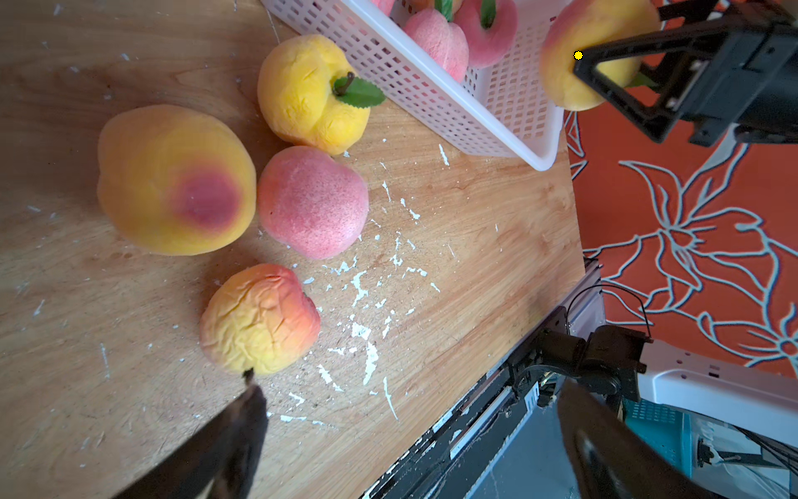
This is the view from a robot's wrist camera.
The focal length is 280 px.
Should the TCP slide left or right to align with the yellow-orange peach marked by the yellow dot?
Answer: right
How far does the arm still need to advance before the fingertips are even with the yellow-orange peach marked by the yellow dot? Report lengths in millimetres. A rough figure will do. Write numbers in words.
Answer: one hundred eighty-eight millimetres
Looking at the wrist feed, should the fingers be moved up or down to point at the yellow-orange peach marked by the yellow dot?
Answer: up
